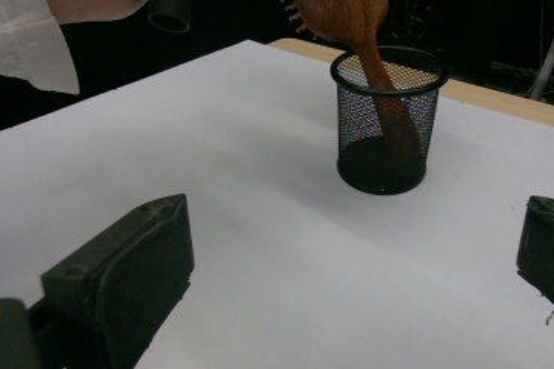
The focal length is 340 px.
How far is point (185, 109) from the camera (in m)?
0.418
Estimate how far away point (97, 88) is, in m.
0.735
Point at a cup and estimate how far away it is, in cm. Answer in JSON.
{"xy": [380, 172], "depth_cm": 27.5}
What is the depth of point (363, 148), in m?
0.263
